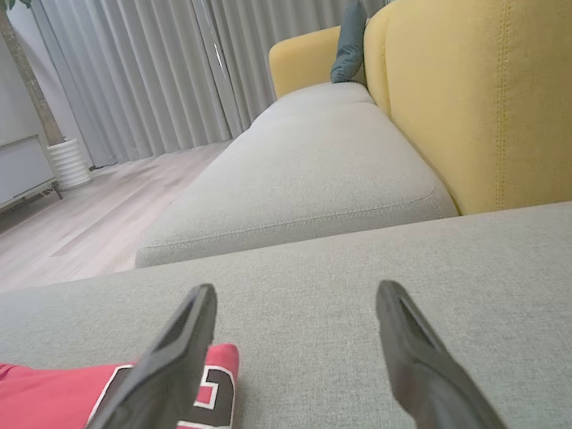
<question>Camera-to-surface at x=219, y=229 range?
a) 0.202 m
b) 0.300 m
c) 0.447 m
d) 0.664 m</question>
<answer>d</answer>
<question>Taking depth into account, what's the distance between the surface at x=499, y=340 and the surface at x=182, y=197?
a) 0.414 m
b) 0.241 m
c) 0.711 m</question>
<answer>c</answer>
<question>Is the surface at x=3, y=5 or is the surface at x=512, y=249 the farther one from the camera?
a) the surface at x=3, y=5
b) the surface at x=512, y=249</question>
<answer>a</answer>
